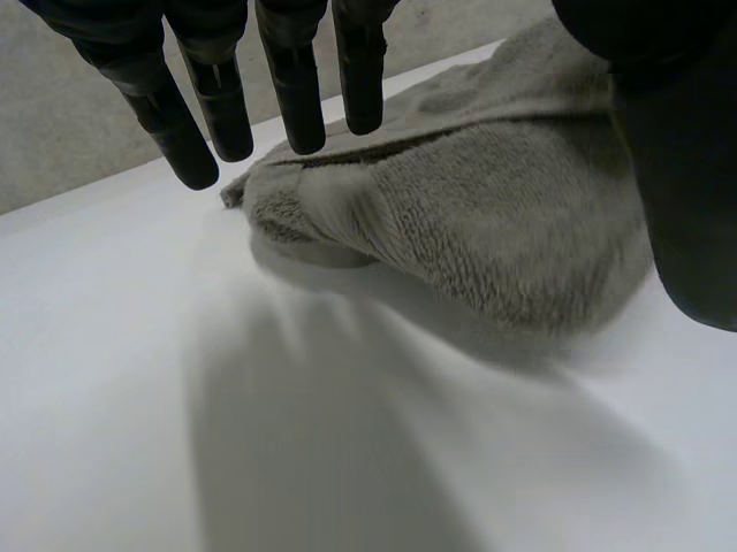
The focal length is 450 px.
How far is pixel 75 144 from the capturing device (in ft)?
2.033

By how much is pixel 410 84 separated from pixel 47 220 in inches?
20.78

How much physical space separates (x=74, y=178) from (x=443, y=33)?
621mm

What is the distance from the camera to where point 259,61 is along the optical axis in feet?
2.185

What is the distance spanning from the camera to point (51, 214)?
0.565m

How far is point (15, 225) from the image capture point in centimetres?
55.8

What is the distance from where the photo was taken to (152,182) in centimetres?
57.9

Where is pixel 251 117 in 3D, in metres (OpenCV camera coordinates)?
(-0.182, -0.250, 0.694)

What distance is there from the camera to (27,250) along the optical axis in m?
0.490

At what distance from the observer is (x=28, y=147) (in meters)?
0.601

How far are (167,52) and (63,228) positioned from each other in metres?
0.282

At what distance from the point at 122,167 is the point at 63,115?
0.303ft

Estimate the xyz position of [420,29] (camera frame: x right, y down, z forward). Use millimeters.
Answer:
(84, -413, 739)

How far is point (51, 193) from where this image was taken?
631 millimetres

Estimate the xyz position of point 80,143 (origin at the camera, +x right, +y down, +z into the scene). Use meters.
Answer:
(-0.402, -0.190, 0.622)

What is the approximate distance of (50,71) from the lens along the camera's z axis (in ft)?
1.893
